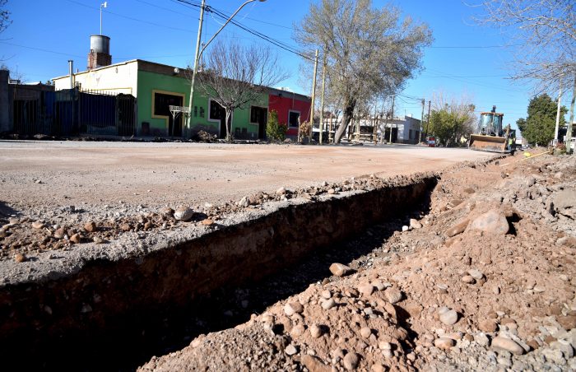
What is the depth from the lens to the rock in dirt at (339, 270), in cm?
386.2
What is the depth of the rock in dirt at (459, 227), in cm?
434.8
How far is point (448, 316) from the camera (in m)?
2.469
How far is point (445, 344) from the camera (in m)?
2.242
